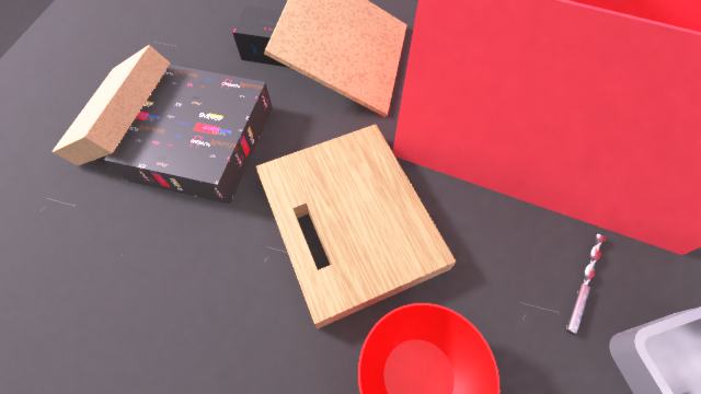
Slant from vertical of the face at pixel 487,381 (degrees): 16
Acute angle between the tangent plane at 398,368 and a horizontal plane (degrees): 0
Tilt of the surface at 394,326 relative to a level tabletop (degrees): 60
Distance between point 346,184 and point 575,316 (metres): 0.200
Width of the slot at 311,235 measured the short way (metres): 0.012
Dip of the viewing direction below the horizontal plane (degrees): 62
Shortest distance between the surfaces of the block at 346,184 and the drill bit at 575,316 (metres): 0.092
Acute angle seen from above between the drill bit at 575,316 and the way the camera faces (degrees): 31
